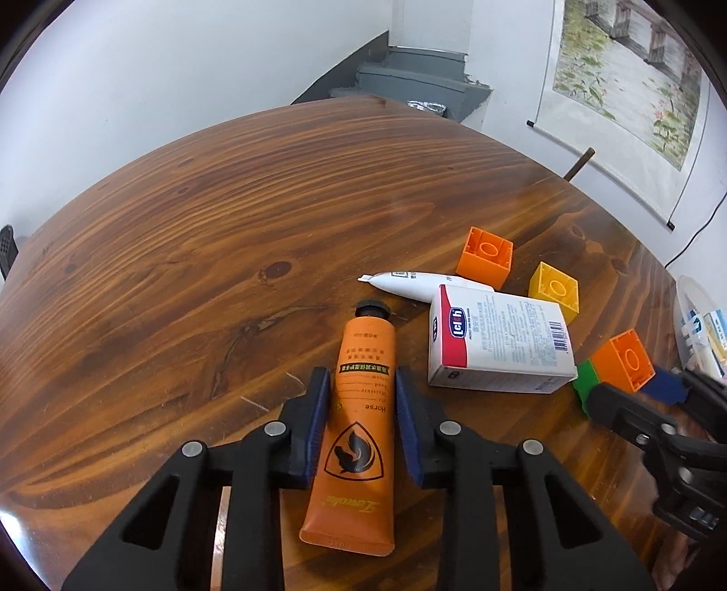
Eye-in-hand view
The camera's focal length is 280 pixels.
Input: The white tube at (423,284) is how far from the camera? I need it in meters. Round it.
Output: Somewhere near 0.14 meters.
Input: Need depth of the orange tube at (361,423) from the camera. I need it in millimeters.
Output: The camera is 97 millimeters from the orange tube at (361,423).
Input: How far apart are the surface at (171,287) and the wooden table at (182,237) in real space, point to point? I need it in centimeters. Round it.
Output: Best guess: 6 centimeters.
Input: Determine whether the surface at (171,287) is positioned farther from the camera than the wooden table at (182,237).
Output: nope
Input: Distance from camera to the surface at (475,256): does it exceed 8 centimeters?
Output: yep
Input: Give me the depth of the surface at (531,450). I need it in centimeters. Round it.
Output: The camera is 6 centimeters from the surface at (531,450).
